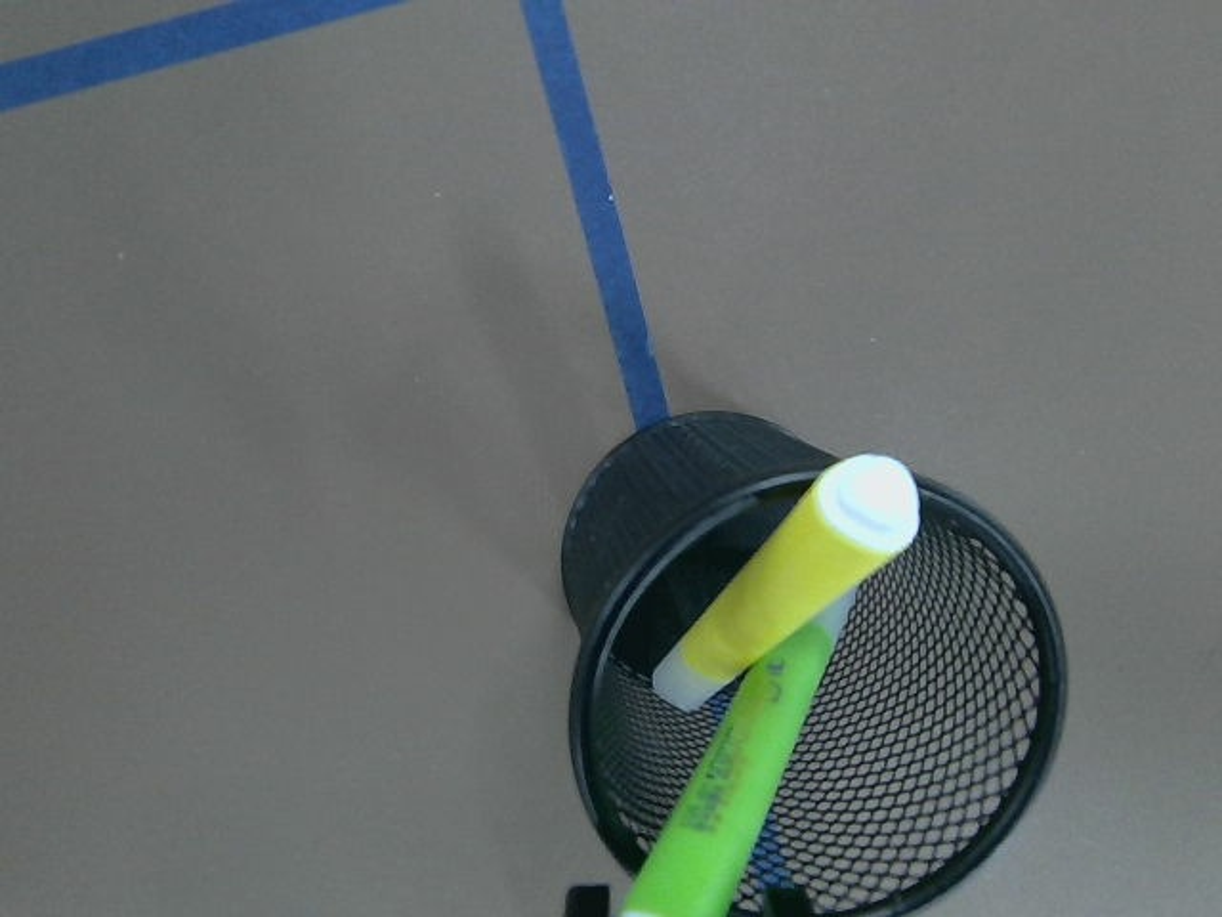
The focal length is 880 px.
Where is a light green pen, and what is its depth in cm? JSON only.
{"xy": [690, 877], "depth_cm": 12.4}
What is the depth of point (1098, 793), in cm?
27.6
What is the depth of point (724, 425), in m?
0.23
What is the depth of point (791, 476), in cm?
16.1
